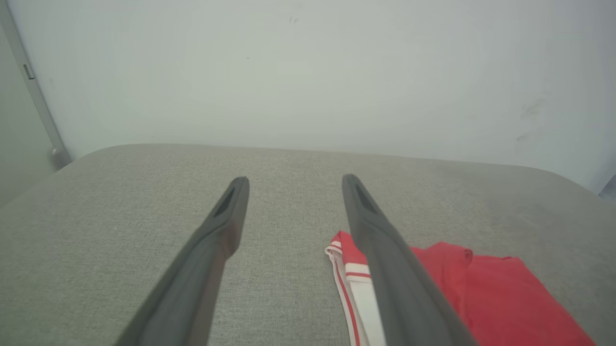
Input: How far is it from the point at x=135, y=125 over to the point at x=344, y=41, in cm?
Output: The straight-line distance between the point at x=135, y=125 and the point at x=344, y=41 is 62.4 centimeters.
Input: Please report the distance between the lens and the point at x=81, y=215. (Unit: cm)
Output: Seen from the camera, the point at x=81, y=215 lies at a depth of 29.0 centimeters.
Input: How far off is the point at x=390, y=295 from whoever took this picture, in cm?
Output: The point at x=390, y=295 appears at a camera distance of 6.0 centimeters.
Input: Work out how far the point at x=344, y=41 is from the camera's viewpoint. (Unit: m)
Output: Along the camera's viewing axis, the point at x=344, y=41 is 0.586 meters out.
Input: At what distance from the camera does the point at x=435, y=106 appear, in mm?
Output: The point at x=435, y=106 lies at roughly 680 millimeters from the camera.
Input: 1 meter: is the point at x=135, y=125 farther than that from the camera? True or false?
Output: False
